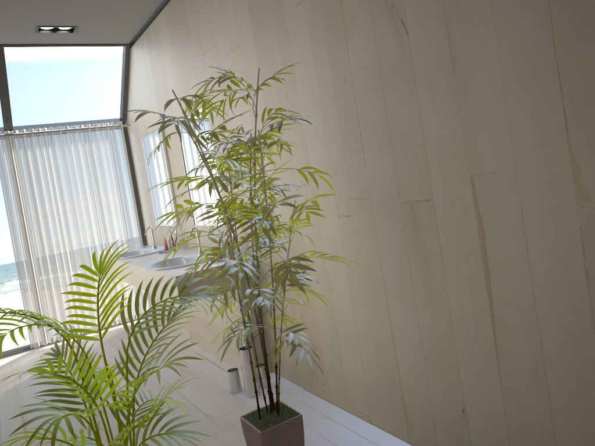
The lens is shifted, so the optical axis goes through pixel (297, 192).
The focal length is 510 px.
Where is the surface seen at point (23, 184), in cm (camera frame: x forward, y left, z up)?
(489, 260, 7)

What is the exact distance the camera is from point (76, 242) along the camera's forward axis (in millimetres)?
5131

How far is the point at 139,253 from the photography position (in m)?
4.92

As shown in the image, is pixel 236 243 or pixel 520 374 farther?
pixel 236 243

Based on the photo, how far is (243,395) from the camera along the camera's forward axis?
311 cm

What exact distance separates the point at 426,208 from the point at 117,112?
46.9ft

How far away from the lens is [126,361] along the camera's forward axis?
5.99ft

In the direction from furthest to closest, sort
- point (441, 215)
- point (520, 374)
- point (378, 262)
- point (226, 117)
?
point (226, 117) > point (378, 262) > point (441, 215) > point (520, 374)

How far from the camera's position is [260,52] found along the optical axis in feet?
9.44

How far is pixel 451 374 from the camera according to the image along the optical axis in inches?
79.3

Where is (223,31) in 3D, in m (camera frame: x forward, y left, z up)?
(3.23, 0.47, 1.01)

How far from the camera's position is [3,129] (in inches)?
195

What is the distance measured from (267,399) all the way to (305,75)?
6.06 feet

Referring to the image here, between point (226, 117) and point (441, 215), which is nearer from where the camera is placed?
point (441, 215)

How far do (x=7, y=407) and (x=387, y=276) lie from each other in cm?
292

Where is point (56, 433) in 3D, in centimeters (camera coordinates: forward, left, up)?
(149, 70, -70)

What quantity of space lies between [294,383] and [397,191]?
5.34ft

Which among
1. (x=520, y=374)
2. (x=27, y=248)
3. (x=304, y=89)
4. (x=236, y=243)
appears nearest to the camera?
(x=520, y=374)

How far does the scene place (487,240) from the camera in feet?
5.80

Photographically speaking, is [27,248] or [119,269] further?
[27,248]

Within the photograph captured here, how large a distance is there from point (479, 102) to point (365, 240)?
2.84 feet

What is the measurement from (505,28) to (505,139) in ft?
1.12

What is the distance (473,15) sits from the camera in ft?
5.50
